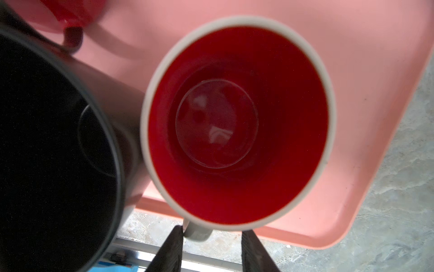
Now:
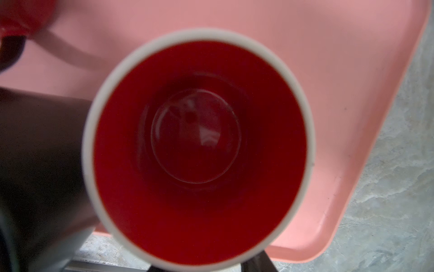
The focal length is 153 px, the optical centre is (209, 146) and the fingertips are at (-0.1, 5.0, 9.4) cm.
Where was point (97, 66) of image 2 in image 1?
[137, 56]
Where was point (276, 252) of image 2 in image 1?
[293, 238]
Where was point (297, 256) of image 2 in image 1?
[314, 243]
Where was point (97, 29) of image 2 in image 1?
[139, 23]
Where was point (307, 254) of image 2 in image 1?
[324, 241]
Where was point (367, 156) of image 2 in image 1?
[386, 147]
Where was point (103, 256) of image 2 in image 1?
[132, 233]
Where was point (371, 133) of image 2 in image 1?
[391, 124]
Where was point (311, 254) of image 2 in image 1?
[328, 242]
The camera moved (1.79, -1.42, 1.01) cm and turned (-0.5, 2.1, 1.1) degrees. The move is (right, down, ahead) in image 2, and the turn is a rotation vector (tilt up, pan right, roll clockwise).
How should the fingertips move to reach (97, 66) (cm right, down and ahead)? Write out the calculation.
Same point in image 1: (137, 56)
Lens distortion: small
Without the rotation = (137, 56) rotated by (0.5, -2.1, -1.1) degrees = (128, 54)
Shift in x = 128 − 97 = 31 px
Pixels from centre = 128 − 209 = -81 px
Depth = (focal length × move right − pixels from centre × move ahead) / shift = (153 × 1.79 − (-81) × 1.01) / 31 = (273.87 − (-81.81)) / 31 = 355.68 / 31 = 11.5 cm
Right of the camera ≈ -8.4 cm
Down from the camera ≈ -5.6 cm
Offset = (right, down, depth) − fingertips = (-8.4, -5.6, 11.5) − (-0.1, 5.0, 9.4) = (-8.3, -10.6, 2.1) cm
Is that point where the fingertips would close? no
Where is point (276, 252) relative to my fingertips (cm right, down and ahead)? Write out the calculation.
Same point in image 1: (293, 238)
Lens distortion: small
Without the rotation = (293, 238) rotated by (0.5, -2.1, -1.1) degrees = (287, 233)
Shift in y = 233 − 252 = -19 px
Pixels from centre = 233 − 146 = 87 px
Depth = (focal length × move down − pixels from centre × move ahead) / shift = (153 × (-1.42) − 87 × 1.01) / (-19) = (-217.26 − 87.87) / (-19) = -305.13 / (-19) = 16.1 cm
Right of the camera ≈ 7.2 cm
Down from the camera ≈ 10.4 cm
Offset = (right, down, depth) − fingertips = (7.2, 10.4, 16.1) − (-0.1, 5.0, 9.4) = (7.3, 5.4, 6.7) cm
Is that point where the fingertips would close? no
